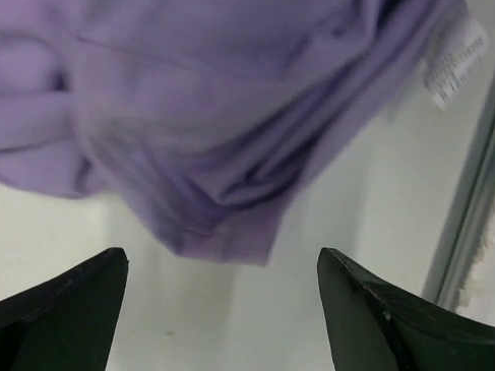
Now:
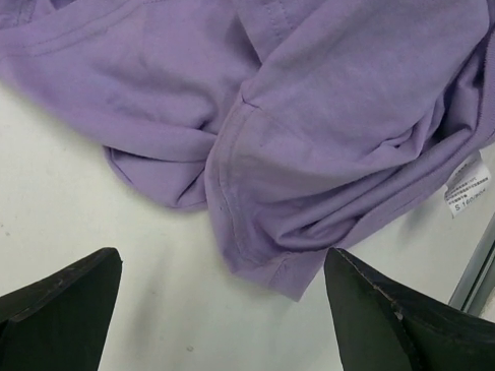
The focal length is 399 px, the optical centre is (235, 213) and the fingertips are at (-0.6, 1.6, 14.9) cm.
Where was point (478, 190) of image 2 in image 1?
[470, 62]
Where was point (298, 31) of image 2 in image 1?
out of view
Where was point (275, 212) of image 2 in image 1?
[210, 162]
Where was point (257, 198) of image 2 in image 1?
[178, 151]
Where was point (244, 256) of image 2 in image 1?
[187, 228]
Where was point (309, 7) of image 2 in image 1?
out of view
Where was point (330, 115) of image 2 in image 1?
[218, 18]
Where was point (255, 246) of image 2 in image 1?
[198, 210]
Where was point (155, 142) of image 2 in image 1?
[10, 126]
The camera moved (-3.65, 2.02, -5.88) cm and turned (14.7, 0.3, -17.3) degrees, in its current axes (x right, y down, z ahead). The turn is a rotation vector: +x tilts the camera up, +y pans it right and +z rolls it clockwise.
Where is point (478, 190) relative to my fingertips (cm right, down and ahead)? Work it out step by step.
In image 1: (470, 62)
Lens distortion: small
Corrected for the turn = (470, 62) rotated by (-14.7, -0.3, 17.3) degrees = (476, 241)
Shift in y = 241 - 190 = 51 px
Pixels from centre = 241 - 213 = 28 px
Depth = (focal length * move down - pixels from centre * move ahead) / shift = (399 * 2.02 - 28 * (-5.88)) / 51 = (805.98 - (-164.64)) / 51 = 970.62 / 51 = 19.0 cm
Right of the camera = (x - centre x) * depth / focal length = (478 - 235) * 19.0 / 399 = 11.6 cm
Down from the camera = (y - centre y) * depth / focal length = (190 - 213) * 19.0 / 399 = -1.1 cm
Offset = (right, down, depth) - fingertips = (11.6, -1.1, 19.0) - (-0.6, 1.6, 14.9) = (12.2, -2.7, 4.1) cm
Is that point where the fingertips would close? no
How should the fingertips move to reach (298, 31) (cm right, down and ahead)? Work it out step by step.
In image 1: out of view, so can't triangulate
Estimated depth ≈ 16.5 cm
Right of the camera = (x - centre x) * depth / focal length = (298 - 235) * 16.5 / 399 = 2.6 cm
Down from the camera = (y - centre y) * depth / focal length = (31 - 213) * 16.5 / 399 = -7.5 cm
Offset = (right, down, depth) - fingertips = (2.6, -7.5, 16.5) - (-0.6, 1.6, 14.9) = (3.2, -9.1, 1.6) cm
Is that point where the fingertips would close? no
